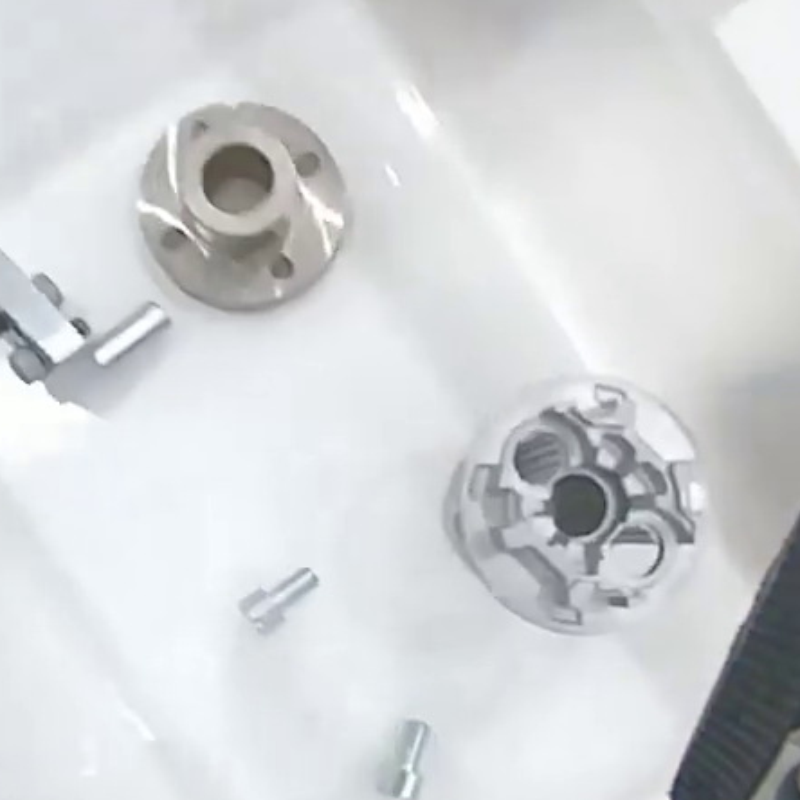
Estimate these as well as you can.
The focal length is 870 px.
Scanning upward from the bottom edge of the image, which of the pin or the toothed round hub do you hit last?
the pin
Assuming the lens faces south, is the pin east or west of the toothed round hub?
east
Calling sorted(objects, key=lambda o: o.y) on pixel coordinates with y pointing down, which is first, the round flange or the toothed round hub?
the round flange
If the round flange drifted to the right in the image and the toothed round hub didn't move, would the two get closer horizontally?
yes
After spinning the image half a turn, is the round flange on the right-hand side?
yes
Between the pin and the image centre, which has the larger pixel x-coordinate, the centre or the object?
the centre
